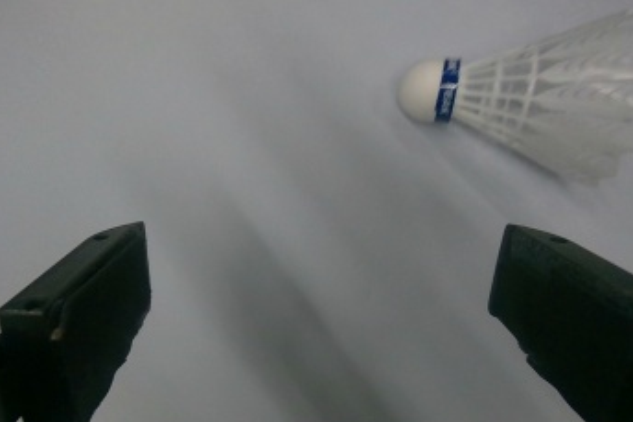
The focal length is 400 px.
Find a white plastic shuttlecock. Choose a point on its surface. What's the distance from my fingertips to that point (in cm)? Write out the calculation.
Where the fingertips would meet: pixel (310, 244), depth: about 11.2 cm
White plastic shuttlecock: pixel (554, 96), depth: about 13.7 cm
Forward = object depth - fingertip depth = 13.7 - 11.2 = 2.5 cm
Right of the fingertips: about 8.6 cm
Down from the fingertips: about -4.9 cm
Straight-line distance = sqrt(forward^2 + right^2 + down^2) = sqrt(2.5^2 + 8.6^2 + (-4.9)^2) = 10.2 cm
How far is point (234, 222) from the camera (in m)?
0.172
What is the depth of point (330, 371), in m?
0.159
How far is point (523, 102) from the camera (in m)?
0.143
